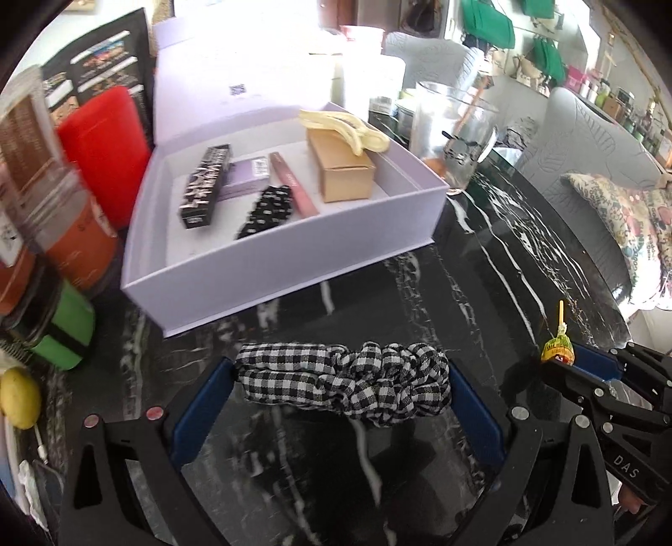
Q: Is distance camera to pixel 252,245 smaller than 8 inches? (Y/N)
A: Y.
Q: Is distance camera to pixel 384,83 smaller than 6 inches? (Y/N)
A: N.
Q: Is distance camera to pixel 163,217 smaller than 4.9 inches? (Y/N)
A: N.
